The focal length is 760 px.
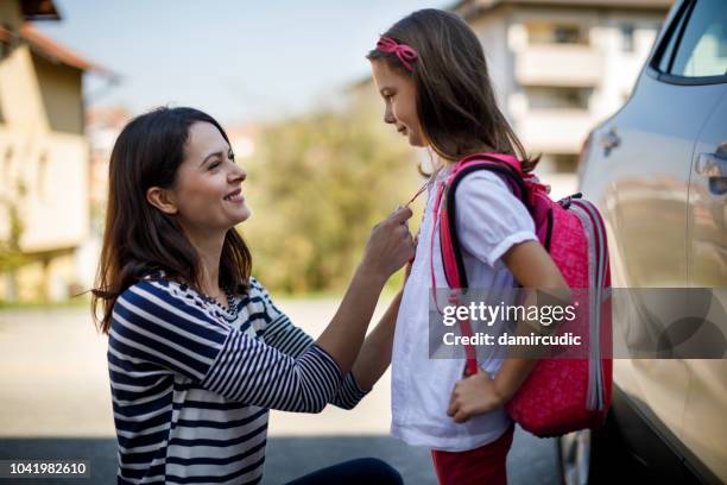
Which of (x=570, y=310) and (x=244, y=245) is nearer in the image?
(x=570, y=310)

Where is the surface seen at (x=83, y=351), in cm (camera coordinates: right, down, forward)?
(-277, 108, 753)

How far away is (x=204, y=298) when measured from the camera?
2.04m

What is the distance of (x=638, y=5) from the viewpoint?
40625mm

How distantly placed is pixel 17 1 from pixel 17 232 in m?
11.6

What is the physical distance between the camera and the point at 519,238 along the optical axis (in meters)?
1.53

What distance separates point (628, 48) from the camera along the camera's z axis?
4156cm

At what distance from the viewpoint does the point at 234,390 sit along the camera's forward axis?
6.07 feet

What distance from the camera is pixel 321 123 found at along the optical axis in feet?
77.7

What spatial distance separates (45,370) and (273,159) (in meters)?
17.3

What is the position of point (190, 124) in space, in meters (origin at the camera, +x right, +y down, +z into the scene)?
(-0.48, -0.33, 2.09)

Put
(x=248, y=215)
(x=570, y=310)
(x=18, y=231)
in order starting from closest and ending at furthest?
(x=570, y=310) < (x=248, y=215) < (x=18, y=231)

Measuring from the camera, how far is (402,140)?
24281mm

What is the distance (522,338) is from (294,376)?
0.61 metres

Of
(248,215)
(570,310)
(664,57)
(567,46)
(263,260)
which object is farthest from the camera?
(567,46)

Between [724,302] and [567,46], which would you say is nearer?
[724,302]

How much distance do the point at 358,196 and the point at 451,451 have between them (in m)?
21.9

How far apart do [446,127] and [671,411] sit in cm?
99

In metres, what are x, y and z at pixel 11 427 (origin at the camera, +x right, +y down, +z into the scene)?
(-2.16, 1.13, 4.66)

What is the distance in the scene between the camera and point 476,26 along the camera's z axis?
4044cm

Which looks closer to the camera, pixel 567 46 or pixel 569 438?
pixel 569 438

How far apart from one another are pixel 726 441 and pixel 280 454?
113 inches

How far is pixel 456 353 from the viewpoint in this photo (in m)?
1.70
